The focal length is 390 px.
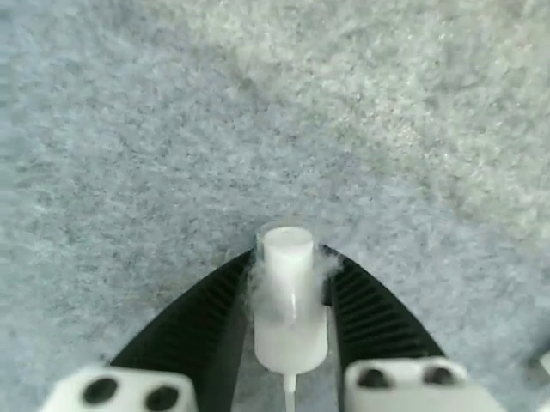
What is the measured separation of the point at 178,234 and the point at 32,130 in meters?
0.05

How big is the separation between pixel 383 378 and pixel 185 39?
88mm

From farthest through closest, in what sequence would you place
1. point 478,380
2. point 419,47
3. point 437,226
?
point 478,380, point 437,226, point 419,47

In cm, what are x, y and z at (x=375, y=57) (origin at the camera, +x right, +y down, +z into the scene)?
(2.5, -3.7, 9.7)

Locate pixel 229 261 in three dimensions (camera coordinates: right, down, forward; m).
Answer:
(-0.015, 0.018, 0.121)

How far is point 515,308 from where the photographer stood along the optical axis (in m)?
0.13

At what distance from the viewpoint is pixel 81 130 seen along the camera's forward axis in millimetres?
105

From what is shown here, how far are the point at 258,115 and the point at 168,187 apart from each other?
0.110ft

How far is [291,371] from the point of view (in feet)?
0.38

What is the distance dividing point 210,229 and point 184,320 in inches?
1.16

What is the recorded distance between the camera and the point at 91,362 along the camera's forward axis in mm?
141

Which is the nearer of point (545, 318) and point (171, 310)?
point (171, 310)

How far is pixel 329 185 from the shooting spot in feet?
0.37

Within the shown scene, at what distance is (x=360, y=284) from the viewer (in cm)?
10.6

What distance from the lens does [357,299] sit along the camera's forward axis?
10.1 centimetres

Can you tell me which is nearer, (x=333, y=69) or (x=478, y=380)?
(x=333, y=69)

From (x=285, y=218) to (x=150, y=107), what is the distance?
0.05 meters

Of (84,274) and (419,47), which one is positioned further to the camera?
(84,274)

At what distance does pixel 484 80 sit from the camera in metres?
0.10

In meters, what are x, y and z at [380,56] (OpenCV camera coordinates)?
(0.026, -0.037, 0.097)

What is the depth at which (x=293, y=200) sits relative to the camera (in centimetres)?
11.3

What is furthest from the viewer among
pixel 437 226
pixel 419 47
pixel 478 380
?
pixel 478 380

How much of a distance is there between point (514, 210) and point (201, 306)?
9.4 cm
